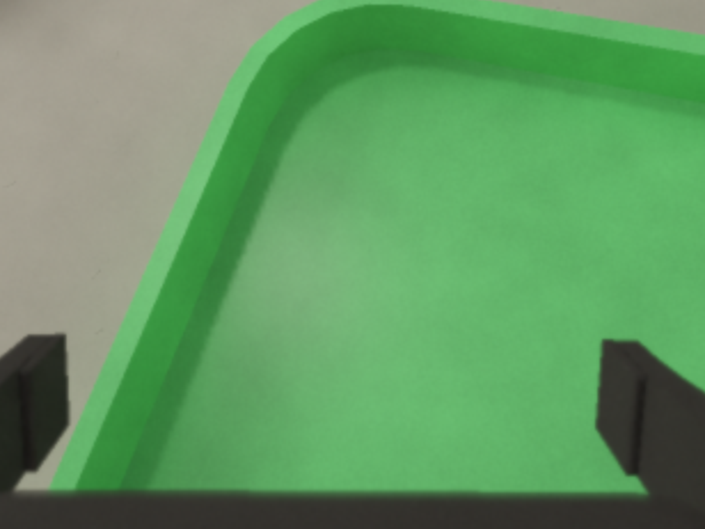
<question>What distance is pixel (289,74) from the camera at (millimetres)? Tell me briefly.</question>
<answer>That's 234 millimetres.</answer>
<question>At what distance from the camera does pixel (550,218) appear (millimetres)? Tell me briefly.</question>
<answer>It's roughly 214 millimetres from the lens.</answer>
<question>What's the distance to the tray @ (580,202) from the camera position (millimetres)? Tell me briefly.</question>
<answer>Looks like 214 millimetres.</answer>
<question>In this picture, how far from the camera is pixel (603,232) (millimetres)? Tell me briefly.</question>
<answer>Estimated at 210 millimetres.</answer>
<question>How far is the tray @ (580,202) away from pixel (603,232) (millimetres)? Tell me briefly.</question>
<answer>It's about 10 millimetres.</answer>
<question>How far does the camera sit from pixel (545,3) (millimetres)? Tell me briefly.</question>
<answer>It's about 240 millimetres away.</answer>
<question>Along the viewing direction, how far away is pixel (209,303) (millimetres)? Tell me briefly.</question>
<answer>222 millimetres from the camera.</answer>
